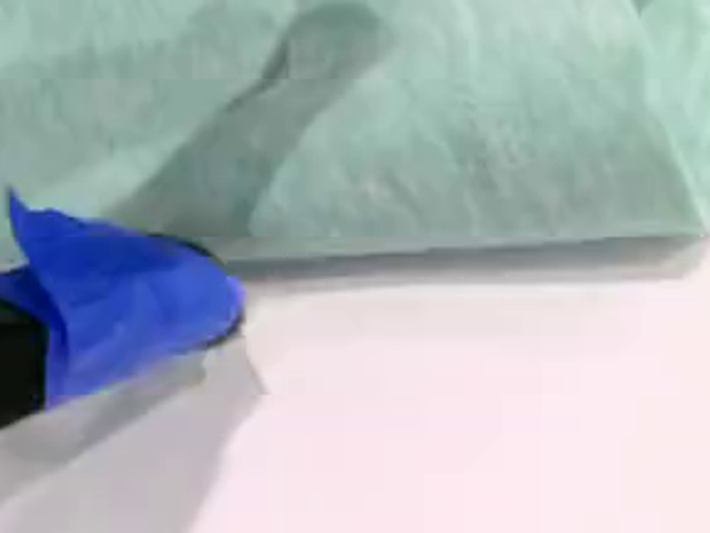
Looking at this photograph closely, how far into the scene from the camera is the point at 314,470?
0.153 metres

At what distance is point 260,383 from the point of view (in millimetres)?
161

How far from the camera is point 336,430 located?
156 millimetres

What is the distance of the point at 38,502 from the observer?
6.24 inches

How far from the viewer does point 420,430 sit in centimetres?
15.2

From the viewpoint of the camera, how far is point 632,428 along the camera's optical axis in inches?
5.83

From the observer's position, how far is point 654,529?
0.459 ft

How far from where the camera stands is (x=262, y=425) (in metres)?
0.158

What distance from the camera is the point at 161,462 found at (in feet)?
0.518

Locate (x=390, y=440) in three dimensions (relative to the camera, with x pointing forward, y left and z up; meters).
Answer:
(0.154, -0.005, -0.028)

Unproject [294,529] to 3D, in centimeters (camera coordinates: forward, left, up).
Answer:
(14.9, 0.9, -4.1)
